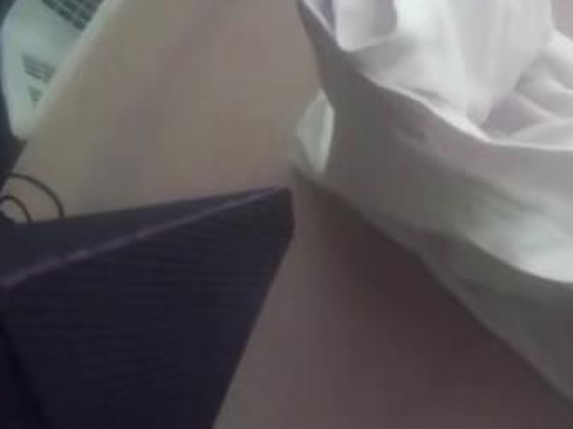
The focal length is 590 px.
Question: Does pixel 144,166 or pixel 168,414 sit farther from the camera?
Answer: pixel 144,166

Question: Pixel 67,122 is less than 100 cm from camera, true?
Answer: yes

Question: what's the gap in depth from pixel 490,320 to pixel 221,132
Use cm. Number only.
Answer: 18.7

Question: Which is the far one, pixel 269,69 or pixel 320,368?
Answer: pixel 269,69

